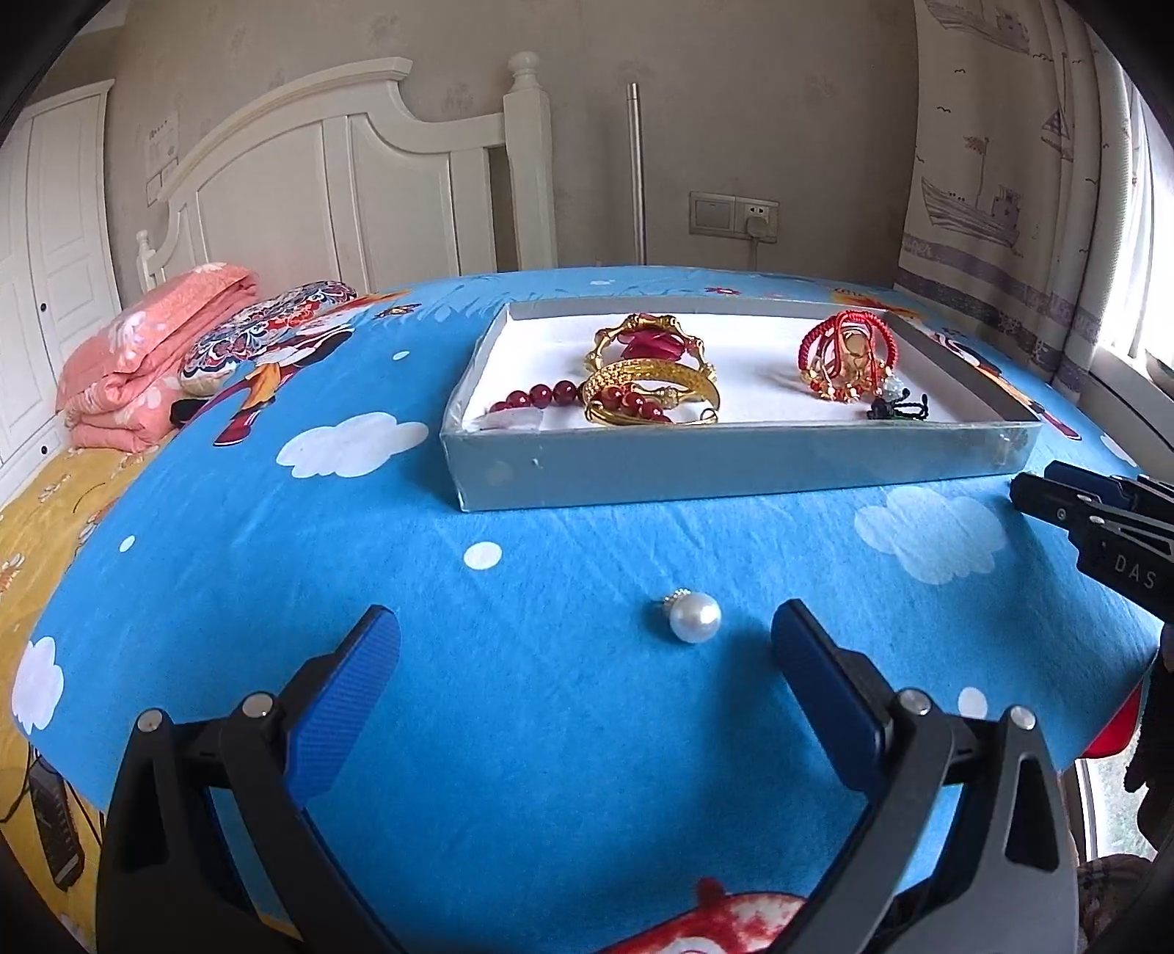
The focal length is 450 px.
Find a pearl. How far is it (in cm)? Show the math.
Position in the image: (695, 614)
Edges: (668, 622), (720, 607)
Span in the image = √((720 − 668)² + (622 − 607)²) = 54 px
Actual span ≈ 1.4 cm
Depth = focal length × actual span ÷ span in the image = 450 × 1.4 ÷ 54 = 11.7 cm
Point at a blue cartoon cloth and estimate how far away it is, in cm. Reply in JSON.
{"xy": [552, 766], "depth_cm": 8.9}
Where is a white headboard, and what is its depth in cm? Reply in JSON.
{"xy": [320, 180], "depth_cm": 72.5}
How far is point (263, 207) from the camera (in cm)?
76.2
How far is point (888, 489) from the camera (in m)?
0.16
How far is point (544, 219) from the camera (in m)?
0.74
